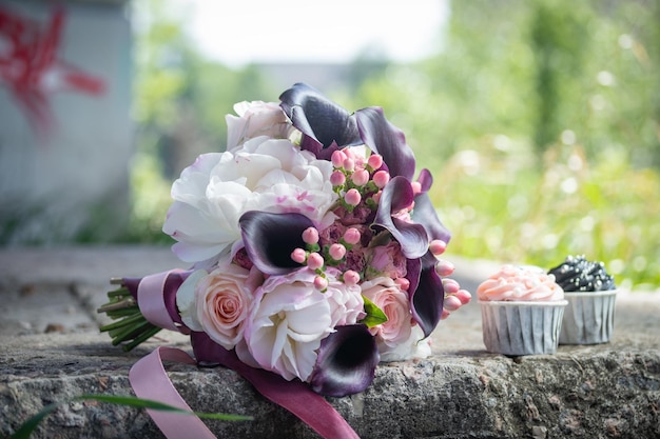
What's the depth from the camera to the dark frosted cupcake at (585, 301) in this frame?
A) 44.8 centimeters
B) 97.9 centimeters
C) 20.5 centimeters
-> B) 97.9 centimeters
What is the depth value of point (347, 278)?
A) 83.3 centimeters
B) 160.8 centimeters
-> A) 83.3 centimeters
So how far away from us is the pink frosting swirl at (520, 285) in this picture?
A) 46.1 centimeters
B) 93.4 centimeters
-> B) 93.4 centimeters
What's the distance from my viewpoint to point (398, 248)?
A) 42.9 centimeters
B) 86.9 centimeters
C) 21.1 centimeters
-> B) 86.9 centimeters
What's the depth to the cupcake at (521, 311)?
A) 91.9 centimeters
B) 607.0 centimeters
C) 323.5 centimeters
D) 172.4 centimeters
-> A) 91.9 centimeters
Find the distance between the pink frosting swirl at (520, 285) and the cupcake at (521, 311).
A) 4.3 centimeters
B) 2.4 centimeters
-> B) 2.4 centimeters
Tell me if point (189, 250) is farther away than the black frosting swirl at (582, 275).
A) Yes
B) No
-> B) No
